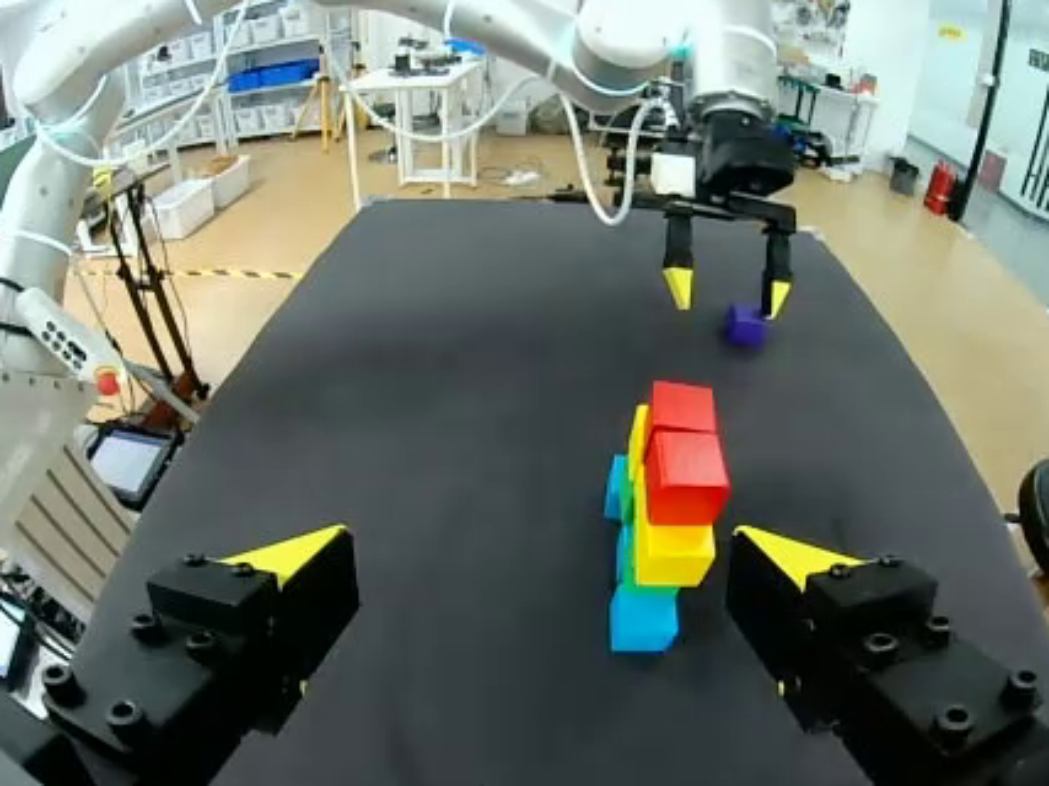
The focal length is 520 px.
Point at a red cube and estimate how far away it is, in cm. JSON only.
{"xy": [684, 467], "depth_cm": 20.7}
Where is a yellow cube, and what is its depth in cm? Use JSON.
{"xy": [674, 556], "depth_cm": 20.8}
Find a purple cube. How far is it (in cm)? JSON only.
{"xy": [745, 322], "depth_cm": 46.8}
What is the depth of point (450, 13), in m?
0.40
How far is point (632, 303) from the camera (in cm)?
52.9
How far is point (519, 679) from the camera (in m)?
0.23
